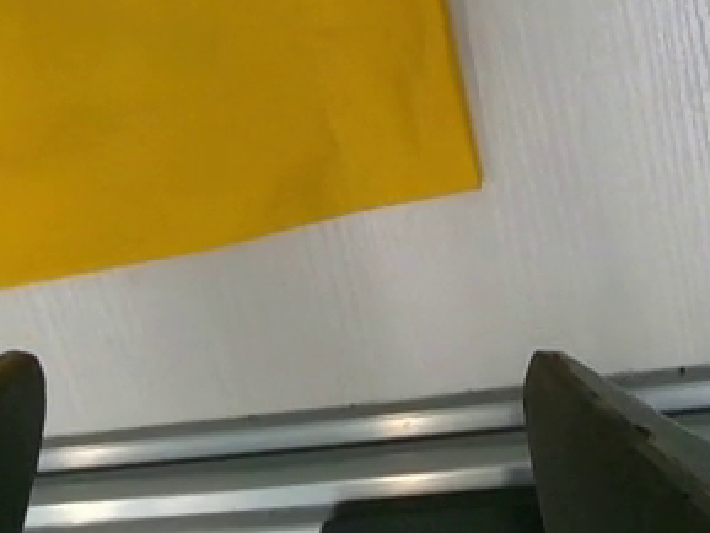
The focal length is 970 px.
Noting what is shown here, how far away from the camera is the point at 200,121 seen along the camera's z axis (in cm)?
31.1

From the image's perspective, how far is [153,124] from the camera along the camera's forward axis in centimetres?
31.3

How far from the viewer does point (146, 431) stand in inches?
14.31

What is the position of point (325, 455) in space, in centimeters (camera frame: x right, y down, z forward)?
(-1.1, 6.9, 35.6)

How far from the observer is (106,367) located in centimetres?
35.4

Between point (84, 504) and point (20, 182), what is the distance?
132 millimetres

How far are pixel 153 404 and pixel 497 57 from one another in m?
0.18

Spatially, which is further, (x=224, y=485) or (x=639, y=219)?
(x=224, y=485)

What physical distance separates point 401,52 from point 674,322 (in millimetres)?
123

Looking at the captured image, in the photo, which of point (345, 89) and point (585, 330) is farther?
point (585, 330)

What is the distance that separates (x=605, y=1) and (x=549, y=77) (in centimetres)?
2.7

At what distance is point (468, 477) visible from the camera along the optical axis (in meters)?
0.34

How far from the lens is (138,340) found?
1.139ft

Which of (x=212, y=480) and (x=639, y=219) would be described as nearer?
(x=639, y=219)

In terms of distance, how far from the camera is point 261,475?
0.36 meters

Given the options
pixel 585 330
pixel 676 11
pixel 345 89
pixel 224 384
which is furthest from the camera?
pixel 224 384

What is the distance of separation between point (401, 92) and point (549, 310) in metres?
0.09

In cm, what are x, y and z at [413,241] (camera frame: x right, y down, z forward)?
(1.9, -0.8, 31.7)

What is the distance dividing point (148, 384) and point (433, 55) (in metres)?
0.16

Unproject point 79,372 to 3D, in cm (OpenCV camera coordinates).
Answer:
(-10.3, 3.9, 35.7)

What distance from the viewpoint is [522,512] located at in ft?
1.11

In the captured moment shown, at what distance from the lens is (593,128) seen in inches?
11.61

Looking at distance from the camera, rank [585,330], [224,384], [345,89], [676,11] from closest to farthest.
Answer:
[676,11], [345,89], [585,330], [224,384]
